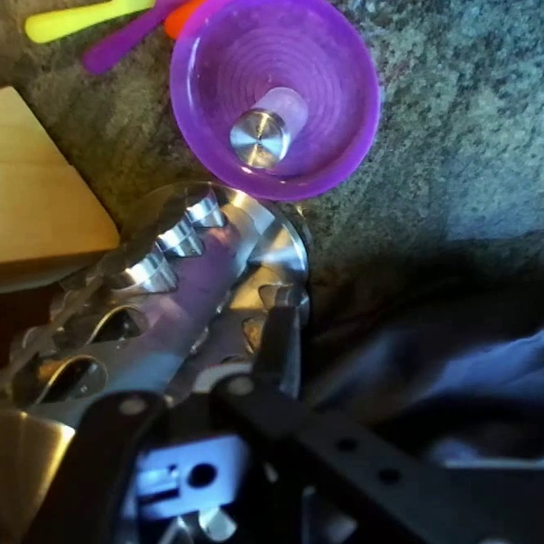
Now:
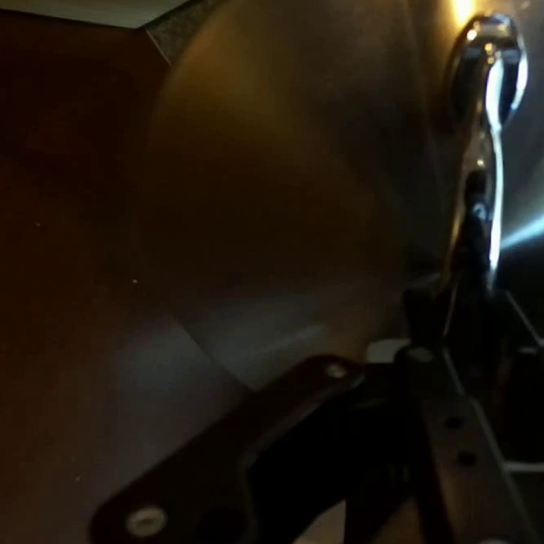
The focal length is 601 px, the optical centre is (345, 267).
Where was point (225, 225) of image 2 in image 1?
out of view
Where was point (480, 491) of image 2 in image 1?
on the gripper
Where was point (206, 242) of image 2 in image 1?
out of view
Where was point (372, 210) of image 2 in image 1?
out of view
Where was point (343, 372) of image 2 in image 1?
on the gripper
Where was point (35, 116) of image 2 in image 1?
out of view
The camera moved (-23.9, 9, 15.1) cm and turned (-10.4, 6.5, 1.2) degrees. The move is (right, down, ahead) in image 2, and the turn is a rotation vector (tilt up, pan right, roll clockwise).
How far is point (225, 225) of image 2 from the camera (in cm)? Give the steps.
In image 1: out of view, so can't triangulate
Estimated depth ≈ 16.7 cm
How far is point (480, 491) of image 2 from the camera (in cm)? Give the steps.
In image 1: it moves with the camera, so can't triangulate
Estimated depth ≈ 7.9 cm
